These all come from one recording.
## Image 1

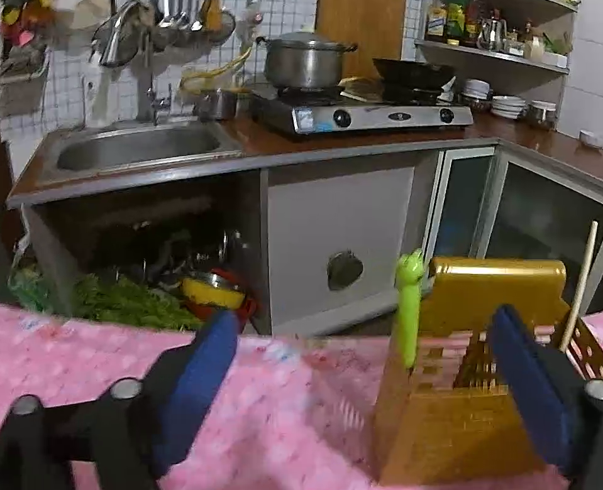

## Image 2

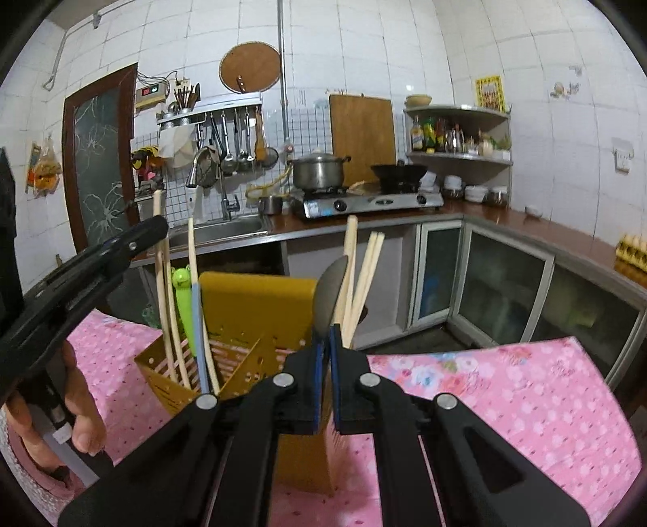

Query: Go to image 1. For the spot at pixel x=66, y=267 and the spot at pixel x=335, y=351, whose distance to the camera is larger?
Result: spot at pixel x=66, y=267
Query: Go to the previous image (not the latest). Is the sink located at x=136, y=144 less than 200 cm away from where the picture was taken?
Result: Yes
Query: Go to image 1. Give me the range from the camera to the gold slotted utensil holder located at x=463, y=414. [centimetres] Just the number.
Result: 20.1
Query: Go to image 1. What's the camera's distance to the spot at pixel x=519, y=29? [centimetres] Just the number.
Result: 139.6
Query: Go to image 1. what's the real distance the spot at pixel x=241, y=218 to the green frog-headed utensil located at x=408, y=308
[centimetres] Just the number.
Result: 89.9
